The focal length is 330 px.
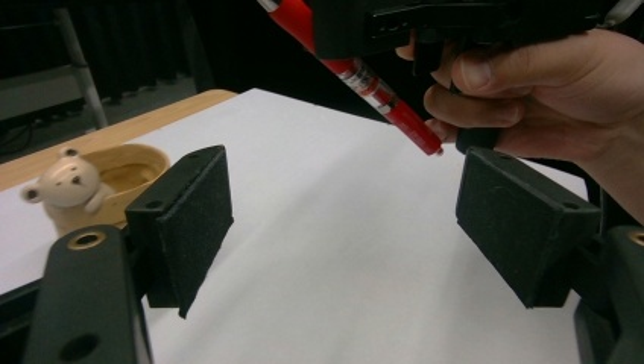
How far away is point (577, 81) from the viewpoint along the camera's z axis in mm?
154

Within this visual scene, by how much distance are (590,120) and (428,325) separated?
0.154 metres

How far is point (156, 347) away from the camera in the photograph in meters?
0.200

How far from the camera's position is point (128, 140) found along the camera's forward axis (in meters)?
0.445

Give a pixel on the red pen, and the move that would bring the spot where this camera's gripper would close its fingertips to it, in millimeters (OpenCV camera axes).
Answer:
[363,74], offset (14, -44, 41)

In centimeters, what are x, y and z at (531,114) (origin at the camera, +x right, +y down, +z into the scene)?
(12.3, -4.0, 19.2)

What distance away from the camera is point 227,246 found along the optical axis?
0.272 m

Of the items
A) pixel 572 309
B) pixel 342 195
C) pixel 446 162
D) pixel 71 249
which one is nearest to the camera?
pixel 71 249

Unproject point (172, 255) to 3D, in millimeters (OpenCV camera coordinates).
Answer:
(-34, 17, 74)

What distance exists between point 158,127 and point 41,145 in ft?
5.343

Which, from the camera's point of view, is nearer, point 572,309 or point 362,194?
point 572,309

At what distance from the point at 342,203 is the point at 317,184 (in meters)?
0.041

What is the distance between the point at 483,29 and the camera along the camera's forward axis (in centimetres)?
12.6

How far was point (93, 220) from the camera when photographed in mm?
194

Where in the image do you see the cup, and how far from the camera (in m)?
(124, 170), 0.254 m

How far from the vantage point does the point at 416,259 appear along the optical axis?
0.270 meters

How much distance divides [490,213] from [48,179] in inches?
8.19

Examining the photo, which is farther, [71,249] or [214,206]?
[214,206]

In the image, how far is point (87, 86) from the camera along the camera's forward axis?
1.511 metres
